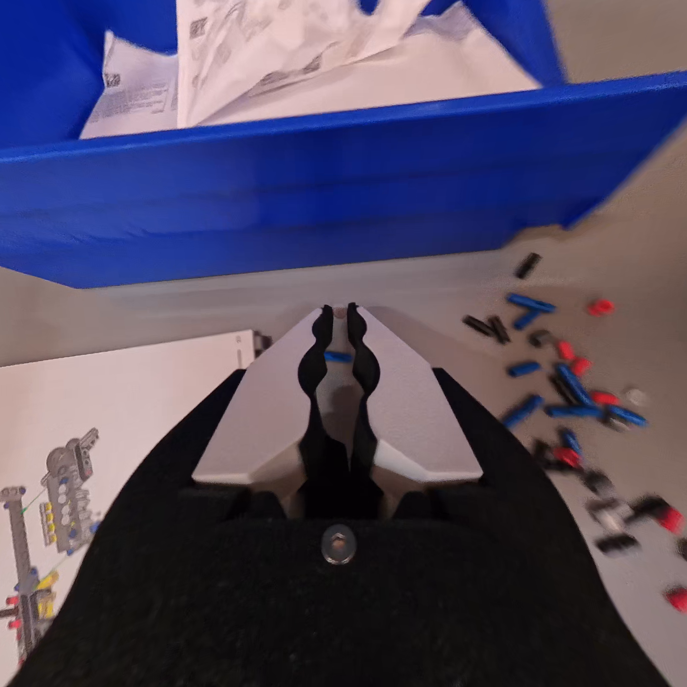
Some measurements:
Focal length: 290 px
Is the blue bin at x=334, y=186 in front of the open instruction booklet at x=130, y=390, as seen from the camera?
Yes
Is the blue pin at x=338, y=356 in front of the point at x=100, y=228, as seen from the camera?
No
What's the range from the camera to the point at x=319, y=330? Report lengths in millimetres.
127 millimetres
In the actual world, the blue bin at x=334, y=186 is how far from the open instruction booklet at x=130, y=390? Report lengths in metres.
0.158 metres
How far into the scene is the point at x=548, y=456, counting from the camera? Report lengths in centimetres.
14.6 centimetres
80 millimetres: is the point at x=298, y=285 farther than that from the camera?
Yes
